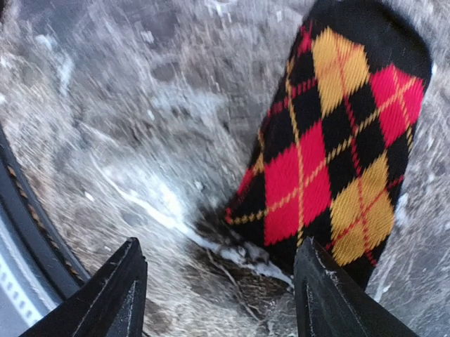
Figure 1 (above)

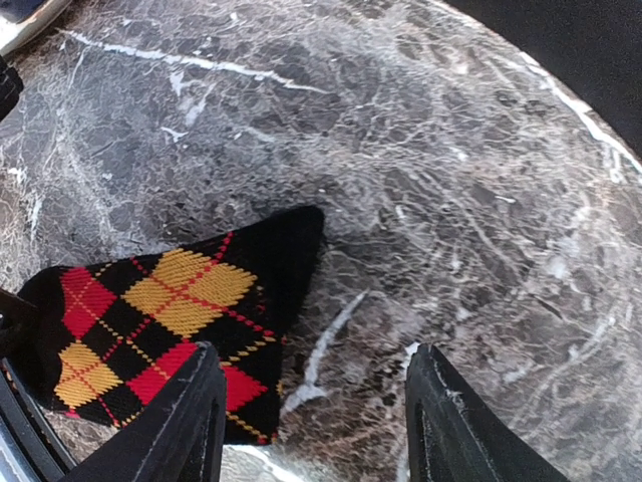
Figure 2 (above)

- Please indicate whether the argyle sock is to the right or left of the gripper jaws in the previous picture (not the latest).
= right
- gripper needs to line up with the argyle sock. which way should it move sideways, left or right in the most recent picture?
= left
